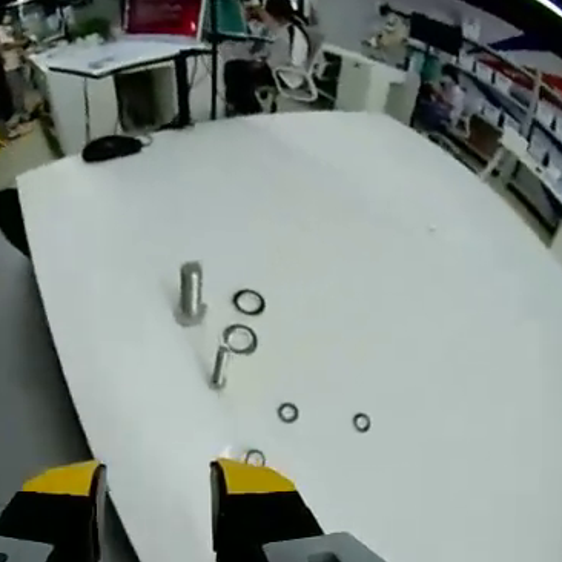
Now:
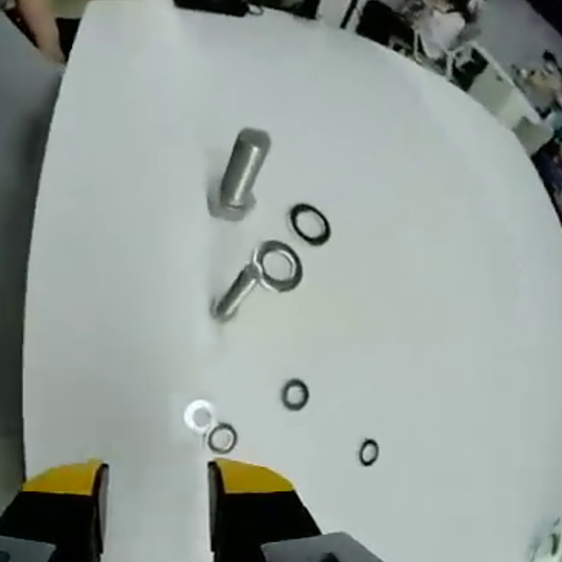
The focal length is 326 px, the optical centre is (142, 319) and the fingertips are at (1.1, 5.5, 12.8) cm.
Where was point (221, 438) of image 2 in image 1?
[253, 460]
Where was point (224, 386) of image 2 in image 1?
[236, 427]
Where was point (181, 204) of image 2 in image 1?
[160, 328]
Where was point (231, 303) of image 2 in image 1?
[219, 375]
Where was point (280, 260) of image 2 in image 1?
[239, 336]
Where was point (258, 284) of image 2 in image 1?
[230, 356]
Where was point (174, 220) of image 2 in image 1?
[159, 340]
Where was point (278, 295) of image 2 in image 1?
[247, 357]
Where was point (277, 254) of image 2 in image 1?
[236, 333]
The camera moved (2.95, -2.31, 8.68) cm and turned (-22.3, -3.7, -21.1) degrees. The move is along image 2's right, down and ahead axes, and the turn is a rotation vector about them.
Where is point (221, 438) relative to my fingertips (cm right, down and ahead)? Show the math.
Same point in image 1: (253, 460)
Lens distortion: too large to triangulate
Estimated depth ≈ 17.6 cm
Right of the camera ≈ 4.6 cm
Down from the camera ≈ 6.9 cm
Offset = (right, down, depth) − fingertips = (4.6, 6.9, 17.6) − (1.1, 5.5, 12.8) = (3.5, 1.4, 4.8) cm
Is that point where the fingertips would close? no
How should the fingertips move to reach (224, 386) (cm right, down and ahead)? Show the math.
Same point in image 1: (236, 427)
Lens distortion: too large to triangulate
Estimated depth ≈ 18.3 cm
Right of the camera ≈ 4.8 cm
Down from the camera ≈ 3.9 cm
Offset = (right, down, depth) − fingertips = (4.8, 3.9, 18.3) − (1.1, 5.5, 12.8) = (3.7, -1.6, 5.5) cm
Is that point where the fingertips would close? no
